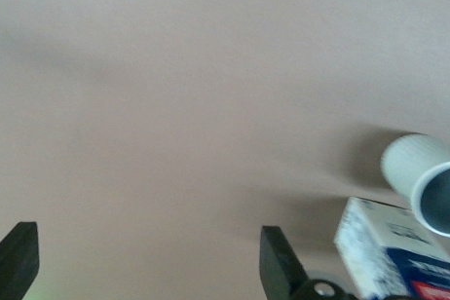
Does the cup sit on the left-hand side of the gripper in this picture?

no

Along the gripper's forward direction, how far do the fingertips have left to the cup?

around 0.208 m

